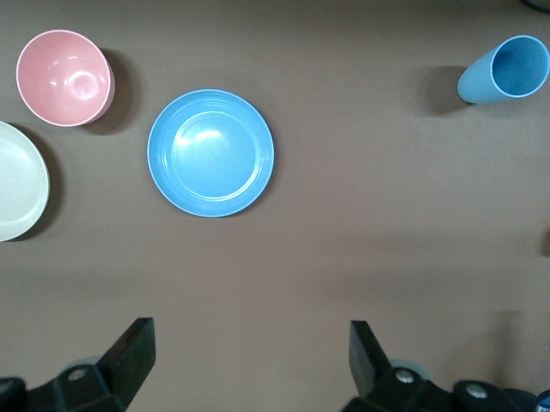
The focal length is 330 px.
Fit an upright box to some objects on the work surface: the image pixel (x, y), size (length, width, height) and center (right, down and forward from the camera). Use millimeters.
- pink bowl: [63, 77]; [137, 128, 55]; [-308, -191, 507] mm
- blue plate: [210, 154]; [196, 195, 16]; [-102, -83, 538] mm

